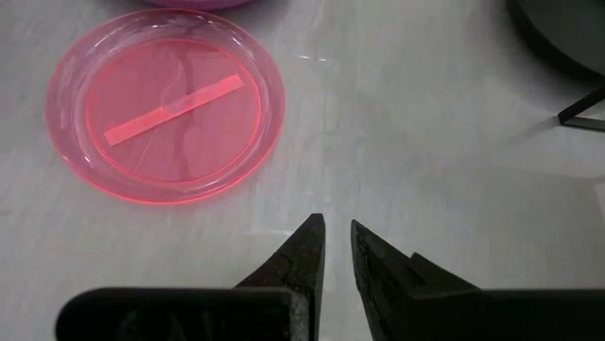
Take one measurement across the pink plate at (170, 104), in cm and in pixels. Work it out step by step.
True size ≈ 16.5 cm
Opposite edges: (46, 106), (284, 106)
Size in the image = 284 - 46 = 238 px
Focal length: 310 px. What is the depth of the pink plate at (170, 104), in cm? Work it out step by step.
Distance from the camera = focal length · true size / size in the image = 310 · 16.5 / 238 = 21.5 cm
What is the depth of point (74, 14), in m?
0.24
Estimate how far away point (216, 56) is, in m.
0.25
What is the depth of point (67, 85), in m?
0.22
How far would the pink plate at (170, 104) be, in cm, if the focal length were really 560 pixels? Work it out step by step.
Distance from the camera = focal length · true size / size in the image = 560 · 16.5 / 238 = 38.8 cm
